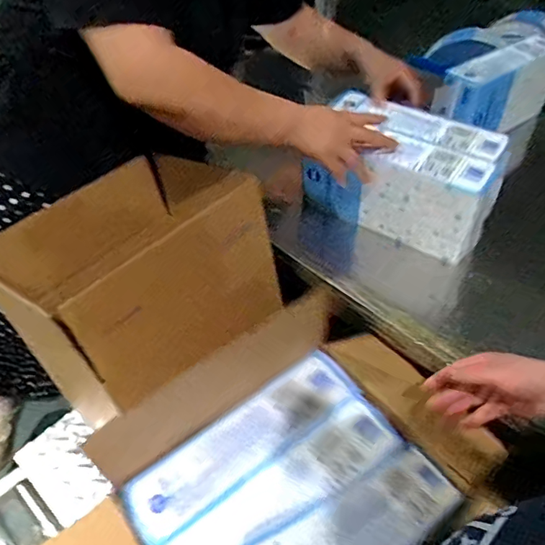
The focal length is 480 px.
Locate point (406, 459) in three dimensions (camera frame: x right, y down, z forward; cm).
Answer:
(16.8, 23.5, 60.7)

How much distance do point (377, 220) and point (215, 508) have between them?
52.6 centimetres

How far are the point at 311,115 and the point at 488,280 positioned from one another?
380mm

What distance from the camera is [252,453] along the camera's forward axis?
1.993ft

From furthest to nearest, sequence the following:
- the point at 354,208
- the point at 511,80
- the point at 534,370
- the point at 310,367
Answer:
the point at 511,80, the point at 354,208, the point at 310,367, the point at 534,370

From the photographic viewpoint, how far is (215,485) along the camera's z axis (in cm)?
59.1

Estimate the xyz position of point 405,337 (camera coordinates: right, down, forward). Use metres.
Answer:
(0.202, 0.099, 0.733)

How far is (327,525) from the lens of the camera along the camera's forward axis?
18.84 inches

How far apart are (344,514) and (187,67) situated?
58.0 cm

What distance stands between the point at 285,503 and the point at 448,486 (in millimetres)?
203

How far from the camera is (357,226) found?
0.876m

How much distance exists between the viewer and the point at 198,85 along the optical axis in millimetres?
677

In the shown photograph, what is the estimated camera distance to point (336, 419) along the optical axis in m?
0.632

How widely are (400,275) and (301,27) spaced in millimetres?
576

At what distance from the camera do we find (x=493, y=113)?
3.658 ft

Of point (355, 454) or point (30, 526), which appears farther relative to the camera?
point (30, 526)

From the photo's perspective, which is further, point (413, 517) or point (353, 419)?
point (353, 419)

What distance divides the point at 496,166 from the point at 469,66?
0.394 metres

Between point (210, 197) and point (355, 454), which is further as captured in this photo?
point (210, 197)

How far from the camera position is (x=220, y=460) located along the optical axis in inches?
23.82

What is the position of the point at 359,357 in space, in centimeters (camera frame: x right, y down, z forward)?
(13.0, 12.7, 72.1)

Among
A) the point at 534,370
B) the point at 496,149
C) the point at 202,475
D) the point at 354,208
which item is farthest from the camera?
the point at 354,208

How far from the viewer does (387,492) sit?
1.797 feet
